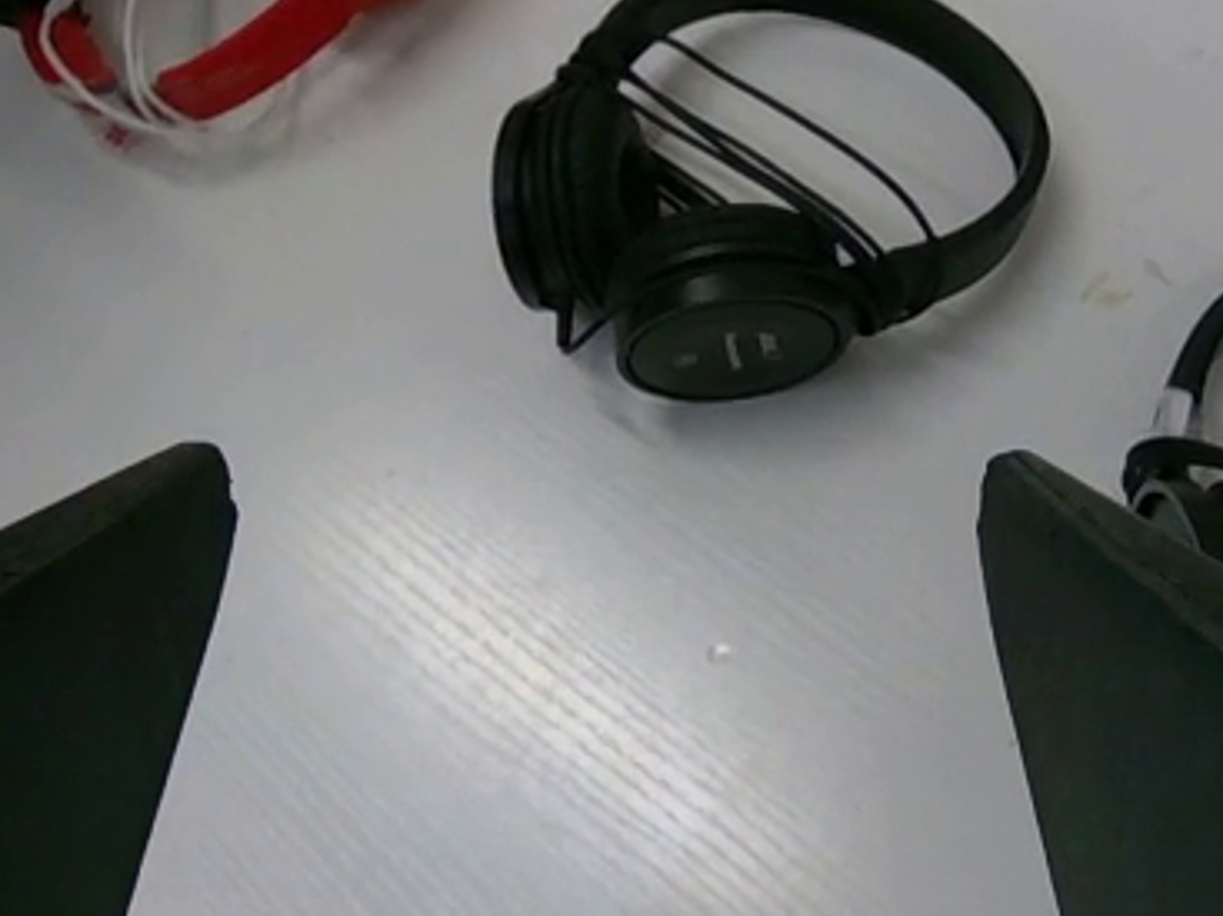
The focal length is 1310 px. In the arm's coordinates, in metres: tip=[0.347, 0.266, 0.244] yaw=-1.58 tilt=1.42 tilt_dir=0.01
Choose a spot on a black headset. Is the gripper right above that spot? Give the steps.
Black headset: at (734, 301)
Where the gripper would land: (783, 832)
Error right in the picture ≈ -0.002 m
Error up in the picture ≈ 0.126 m
Picture right, in the arm's axes = (cos(yaw), sin(yaw)) = (cos(-1.58), sin(-1.58)) = (-0.009, -1.000)
Picture up, in the arm's axes = (-sin(yaw), cos(yaw)) = (1.000, -0.009)
Move = error right · picture right + error up · picture up = -0.002 · (-0.009, -1.000) + 0.126 · (1.000, -0.009) = (0.126, 0.001) m
Goal = tip + move = (0.347, 0.266) + (0.126, 0.001) = (0.473, 0.267) m
Length of the move = √(0.126² + 0.001²) = 0.126 m
Lined up (within 0.02 m)? 0.126 ≥ 0.02, so no
